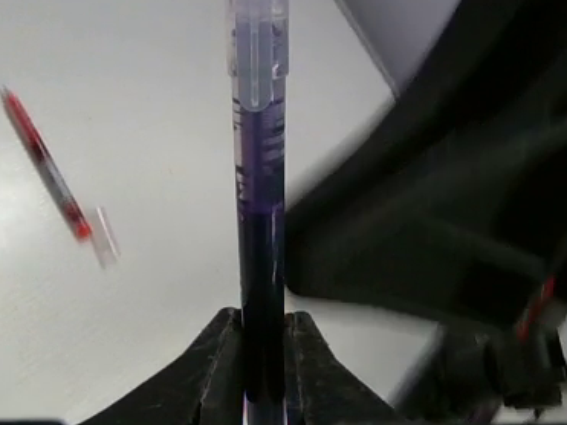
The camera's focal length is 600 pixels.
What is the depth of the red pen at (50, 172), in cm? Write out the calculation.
True span ≈ 12.3 cm
Edges: (4, 89), (87, 239)
Apparent span = sqrt((87 - 4)^2 + (239 - 89)^2) = 171 px
Depth = focal length * true span / apparent span = 600 * 12.3 / 171 = 43.2 cm
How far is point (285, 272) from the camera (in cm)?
13.0
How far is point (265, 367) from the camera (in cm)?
13.4
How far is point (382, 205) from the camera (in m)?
0.133
